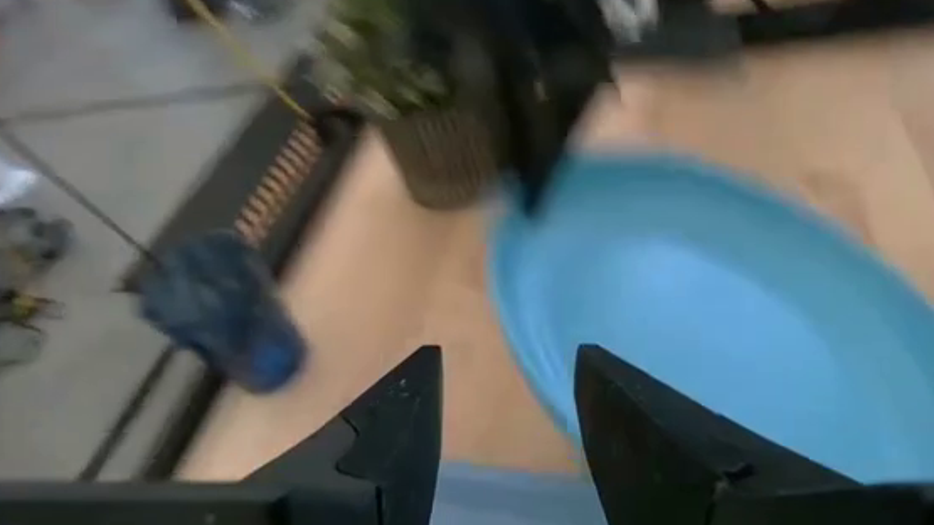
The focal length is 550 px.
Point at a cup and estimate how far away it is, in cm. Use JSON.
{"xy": [226, 313], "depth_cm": 37.5}
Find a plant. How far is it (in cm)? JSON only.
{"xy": [428, 93], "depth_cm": 43.8}
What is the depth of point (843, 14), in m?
0.54
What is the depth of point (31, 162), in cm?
298.1
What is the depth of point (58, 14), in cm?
489.4
